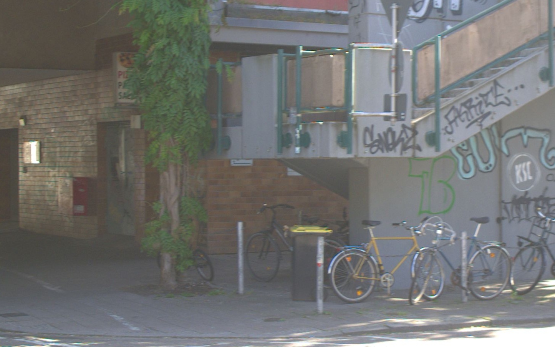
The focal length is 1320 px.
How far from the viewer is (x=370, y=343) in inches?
518

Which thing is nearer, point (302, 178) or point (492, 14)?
point (492, 14)

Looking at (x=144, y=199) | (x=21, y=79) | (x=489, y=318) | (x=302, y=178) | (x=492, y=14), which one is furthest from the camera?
(x=21, y=79)

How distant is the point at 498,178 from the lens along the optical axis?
60.7 feet

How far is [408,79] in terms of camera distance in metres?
15.3

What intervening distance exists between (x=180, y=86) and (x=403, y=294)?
3905 mm

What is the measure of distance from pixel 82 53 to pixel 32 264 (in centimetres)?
518

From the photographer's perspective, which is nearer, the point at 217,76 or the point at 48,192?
the point at 217,76

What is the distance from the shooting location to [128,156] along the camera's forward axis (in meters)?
25.1

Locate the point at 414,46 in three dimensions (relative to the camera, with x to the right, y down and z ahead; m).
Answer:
(1.84, -1.69, 17.66)

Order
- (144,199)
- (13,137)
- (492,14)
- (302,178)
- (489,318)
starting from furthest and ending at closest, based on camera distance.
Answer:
(13,137)
(144,199)
(302,178)
(492,14)
(489,318)

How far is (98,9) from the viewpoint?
82.7 feet

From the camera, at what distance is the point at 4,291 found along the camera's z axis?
18009 mm

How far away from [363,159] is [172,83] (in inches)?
119

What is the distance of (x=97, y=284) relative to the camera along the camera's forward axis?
18.3 meters

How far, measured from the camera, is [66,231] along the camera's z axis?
2740 centimetres

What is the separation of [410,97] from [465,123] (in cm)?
102

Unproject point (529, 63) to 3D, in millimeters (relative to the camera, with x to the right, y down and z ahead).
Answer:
(3456, -1491, 18039)

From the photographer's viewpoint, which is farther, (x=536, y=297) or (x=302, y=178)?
(x=302, y=178)

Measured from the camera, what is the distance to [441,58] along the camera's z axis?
16.2 metres

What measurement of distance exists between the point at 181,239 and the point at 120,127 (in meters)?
8.48

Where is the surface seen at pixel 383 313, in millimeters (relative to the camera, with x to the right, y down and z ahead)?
(1247, 1637, 15489)

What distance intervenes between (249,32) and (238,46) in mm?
293
